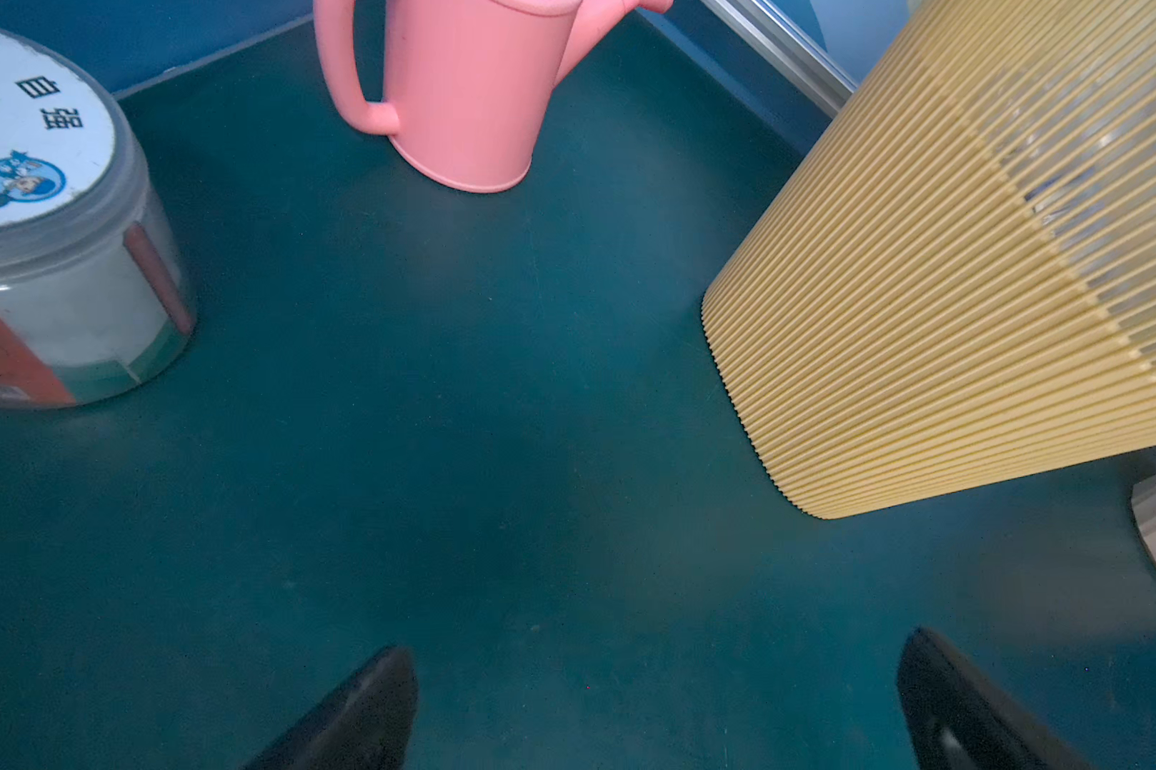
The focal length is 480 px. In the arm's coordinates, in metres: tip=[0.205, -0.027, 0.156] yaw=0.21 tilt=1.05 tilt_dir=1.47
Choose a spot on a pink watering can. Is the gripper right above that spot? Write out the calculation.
Pink watering can: at (494, 21)
Going straight down, the gripper lands at: (479, 669)
Offset right in the picture ≈ -0.053 m (as if seen from straight overhead; perspective puts the point's pixel right of the landing spot)
Offset up in the picture ≈ 0.255 m
Picture right, in the arm's axes = (cos(yaw), sin(yaw)) = (cos(0.21), sin(0.21)) = (0.978, 0.208)
Picture up, in the arm's axes = (-sin(yaw), cos(yaw)) = (-0.208, 0.978)
Move = offset right × picture right + offset up × picture up = -0.053 × (0.978, 0.208) + 0.255 × (-0.208, 0.978) = (-0.105, 0.238) m
Goal = tip + move = (0.205, -0.027) + (-0.105, 0.238) = (0.100, 0.211) m
Distance to move = √((-0.105)² + 0.238²) = 0.260 m
Lined up (within 0.02 m)? 0.260 ≥ 0.02, so no
